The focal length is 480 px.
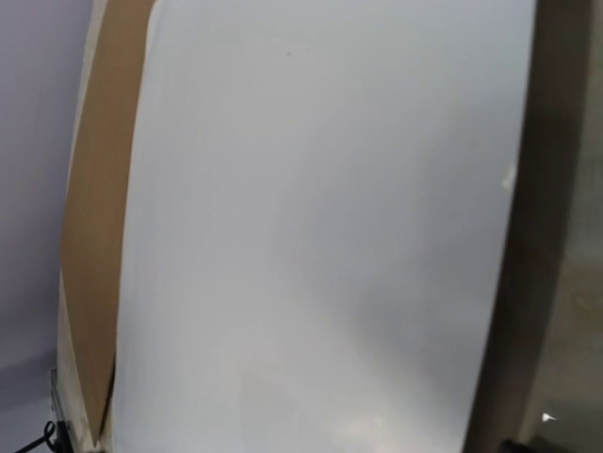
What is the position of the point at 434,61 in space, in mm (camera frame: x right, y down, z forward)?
(35, -42, 116)

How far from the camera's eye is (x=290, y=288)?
6.53 inches

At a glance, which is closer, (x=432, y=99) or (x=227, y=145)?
(x=432, y=99)

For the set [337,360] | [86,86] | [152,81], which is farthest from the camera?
[86,86]

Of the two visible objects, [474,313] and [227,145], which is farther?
[227,145]

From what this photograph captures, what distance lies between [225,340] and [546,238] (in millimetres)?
147

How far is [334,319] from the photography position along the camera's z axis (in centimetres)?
14.6

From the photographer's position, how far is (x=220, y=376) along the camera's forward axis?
0.210 m

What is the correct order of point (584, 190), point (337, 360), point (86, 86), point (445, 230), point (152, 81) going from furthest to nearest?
point (86, 86) → point (152, 81) → point (337, 360) → point (445, 230) → point (584, 190)

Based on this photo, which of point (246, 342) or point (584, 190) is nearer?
point (584, 190)

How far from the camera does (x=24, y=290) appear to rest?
63.9 centimetres

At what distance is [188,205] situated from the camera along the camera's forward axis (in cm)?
24.3

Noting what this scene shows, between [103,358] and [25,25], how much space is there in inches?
17.73

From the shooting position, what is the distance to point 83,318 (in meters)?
0.468

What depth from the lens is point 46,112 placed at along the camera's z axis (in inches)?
23.51

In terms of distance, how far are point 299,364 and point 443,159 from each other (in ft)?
0.280

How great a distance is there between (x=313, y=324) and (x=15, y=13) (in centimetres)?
61.8

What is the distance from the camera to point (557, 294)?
0.092m

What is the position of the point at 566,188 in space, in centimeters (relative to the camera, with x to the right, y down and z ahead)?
(5.6, -0.8, 9.1)

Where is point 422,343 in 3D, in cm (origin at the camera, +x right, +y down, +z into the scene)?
(3.2, 2.9, 11.8)

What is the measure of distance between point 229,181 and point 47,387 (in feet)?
2.216

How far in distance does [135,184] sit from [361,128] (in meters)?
0.230

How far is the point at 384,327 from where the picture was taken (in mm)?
128
